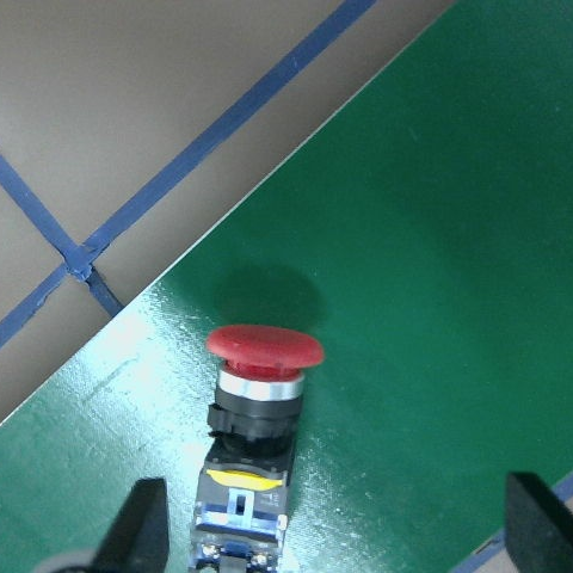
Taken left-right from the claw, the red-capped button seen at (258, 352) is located 2.3 cm to the left.
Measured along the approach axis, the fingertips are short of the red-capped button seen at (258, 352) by 2.7 cm.
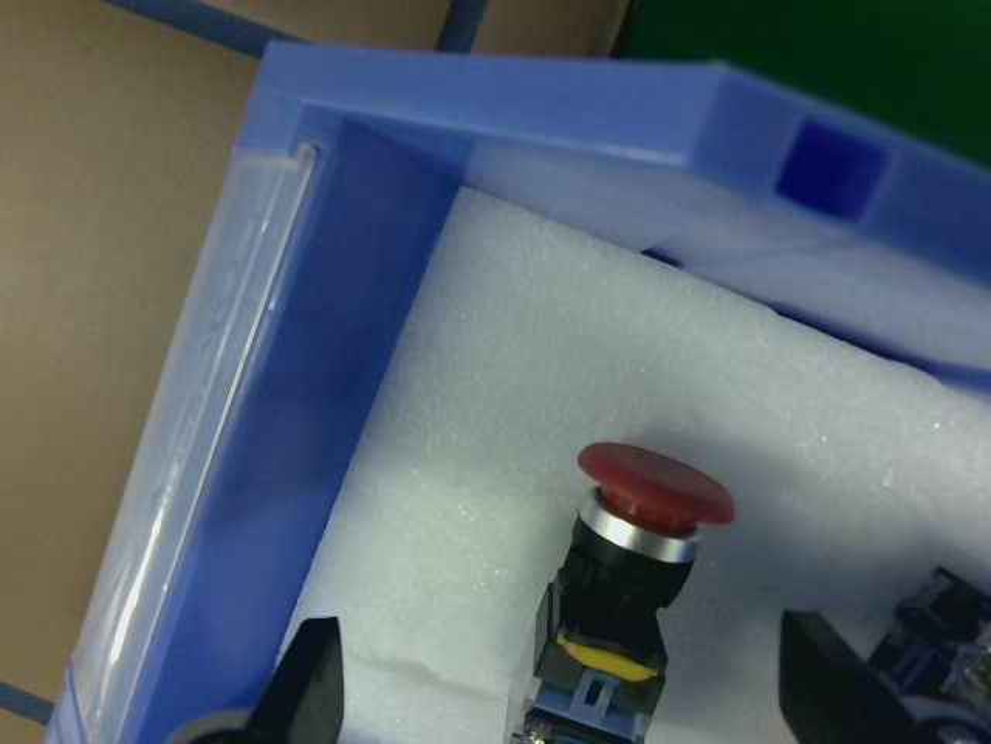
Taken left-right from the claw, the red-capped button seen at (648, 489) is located 2.0 cm to the right.
